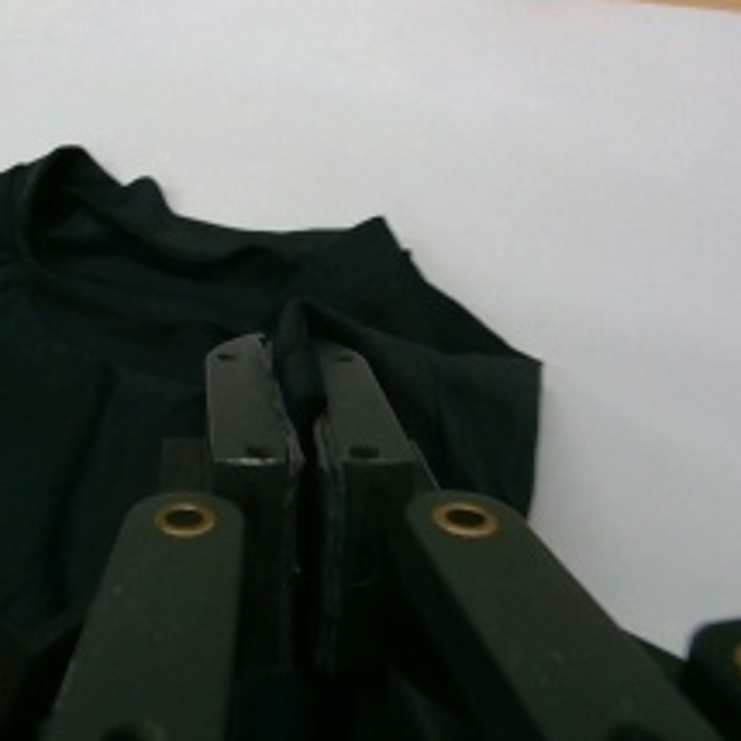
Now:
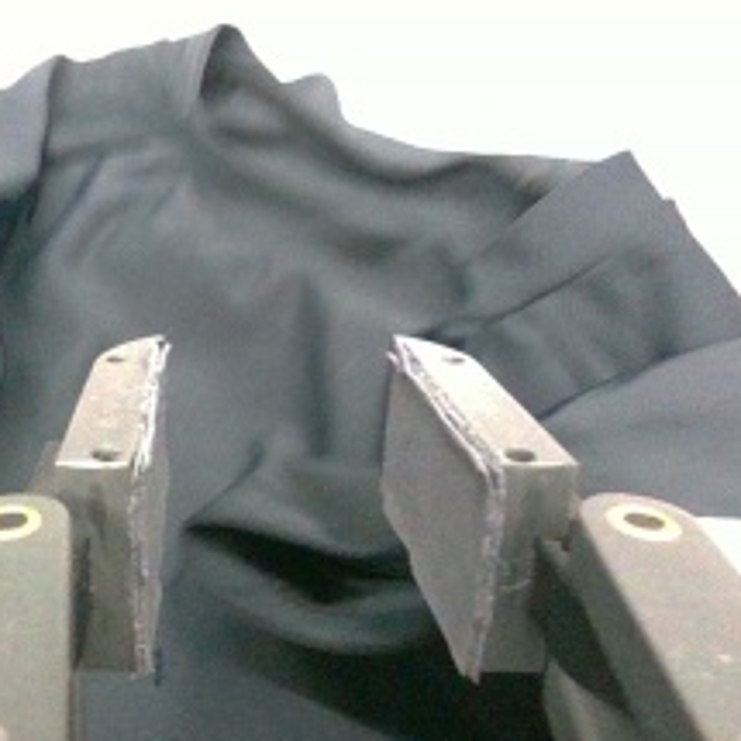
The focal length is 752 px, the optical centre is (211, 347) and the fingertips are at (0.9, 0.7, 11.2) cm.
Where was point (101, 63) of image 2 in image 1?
out of view
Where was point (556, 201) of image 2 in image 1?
[317, 268]
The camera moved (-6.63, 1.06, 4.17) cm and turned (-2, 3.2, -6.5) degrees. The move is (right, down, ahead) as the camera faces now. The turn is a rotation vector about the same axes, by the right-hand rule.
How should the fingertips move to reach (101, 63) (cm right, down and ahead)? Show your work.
In image 1: out of view, so can't triangulate
Estimated depth ≈ 24.2 cm
Right of the camera = (x - centre x) · depth / focal length = (101 - 211) · 24.2 / 752 = -3.5 cm
Down from the camera = (y - centre y) · depth / focal length = (63 - 347) · 24.2 / 752 = -9.1 cm
From the fingertips = (right, down, depth) - fingertips = (-3.5, -9.1, 24.2) - (0.9, 0.7, 11.2) = (-4.4, -9.8, 13.0) cm
If I closed now, would that point be between the fingertips? no
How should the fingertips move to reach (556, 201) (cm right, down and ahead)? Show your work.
In image 1: (317, 268)
Lens distortion: small
Corrected for the turn = (317, 268) rotated by (2, -3.2, 6.5) degrees = (285, 252)
Parallax in x = 285 - 556 = -271 px
Pixels from centre = 285 - 211 = 74 px
Depth = (focal length · move right - pixels from centre · move ahead) / parallax = (752 · (-6.63) - 74 · 4.17) / (-271) = (-4985.76 - 308.58) / (-271) = -5294.34 / (-271) = 19.5 cm
Right of the camera = (x - centre x) · depth / focal length = (556 - 211) · 19.5 / 752 = 8.9 cm
Down from the camera = (y - centre y) · depth / focal length = (201 - 347) · 19.5 / 752 = -3.8 cm
From the fingertips = (right, down, depth) - fingertips = (8.9, -3.8, 19.5) - (0.9, 0.7, 11.2) = (8.0, -4.5, 8.3) cm
If I closed now, would that point be between the fingertips? no
